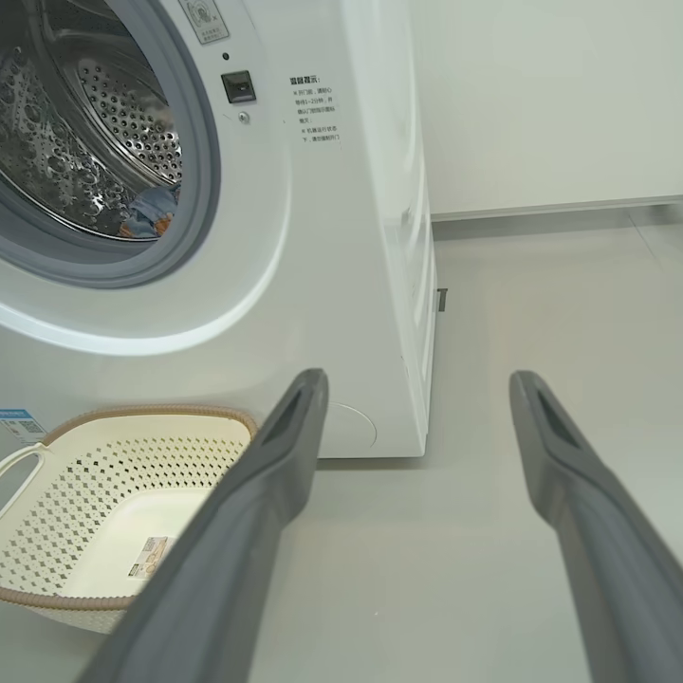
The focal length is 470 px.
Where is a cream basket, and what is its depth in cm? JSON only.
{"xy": [137, 461], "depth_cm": 58.4}
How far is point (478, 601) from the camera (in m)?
0.470
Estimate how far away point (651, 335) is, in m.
0.744
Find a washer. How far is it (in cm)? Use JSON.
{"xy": [140, 162], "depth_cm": 70.2}
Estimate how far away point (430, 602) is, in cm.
47.4
